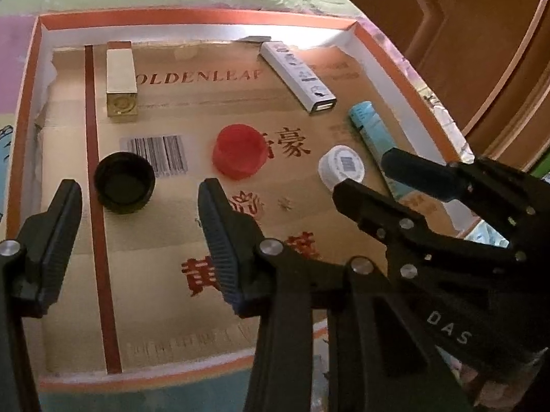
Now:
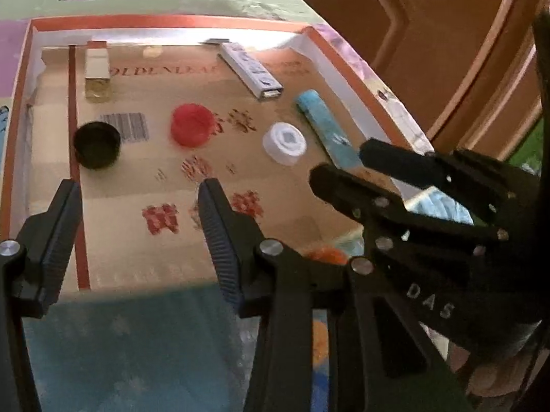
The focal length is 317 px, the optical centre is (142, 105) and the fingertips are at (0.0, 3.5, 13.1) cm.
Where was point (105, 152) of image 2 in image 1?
[134, 187]
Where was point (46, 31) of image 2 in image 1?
[57, 29]
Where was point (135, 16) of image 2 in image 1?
[160, 8]
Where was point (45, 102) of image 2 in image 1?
[57, 122]
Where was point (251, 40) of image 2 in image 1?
[293, 38]
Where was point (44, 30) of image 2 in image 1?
[55, 27]
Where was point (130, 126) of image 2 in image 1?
[164, 155]
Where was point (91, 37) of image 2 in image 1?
[111, 36]
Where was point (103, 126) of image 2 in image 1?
[131, 157]
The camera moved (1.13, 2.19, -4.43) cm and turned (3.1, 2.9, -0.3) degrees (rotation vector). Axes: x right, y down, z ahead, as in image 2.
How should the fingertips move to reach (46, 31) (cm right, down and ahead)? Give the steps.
Same point in image 1: (57, 29)
Lens distortion: too large to triangulate
Depth by eye ≈ 27.2 cm
Right of the camera ≈ -8.7 cm
Down from the camera ≈ -6.7 cm
Offset = (right, down, depth) − fingertips = (-8.7, -6.7, 27.2) − (0.0, 3.5, 13.1) = (-8.7, -10.2, 14.1) cm
If I closed now, would that point be between the fingertips? no
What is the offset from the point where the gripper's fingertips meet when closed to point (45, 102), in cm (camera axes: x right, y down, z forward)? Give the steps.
Same point in image 1: (57, 122)
Lens distortion: small
Corrected for the turn = (57, 122) rotated by (-3.1, -2.9, 0.3) degrees = (39, 139)
Disparity in y = 139 − 102 = 37 px
Pixels from centre = 139 − 105 = 34 px
Depth = (focal length × move down − pixels from centre × move ahead) / disparity = (317 × 2.19 − 34 × (-4.43)) / 37 = (694.23 − (-150.62)) / 37 = 844.85 / 37 = 22.8 cm
Right of the camera ≈ -7.3 cm
Down from the camera ≈ -0.2 cm
Offset = (right, down, depth) − fingertips = (-7.3, -0.2, 22.8) − (0.0, 3.5, 13.1) = (-7.3, -3.7, 9.7) cm
If I closed now, would that point be between the fingertips? no
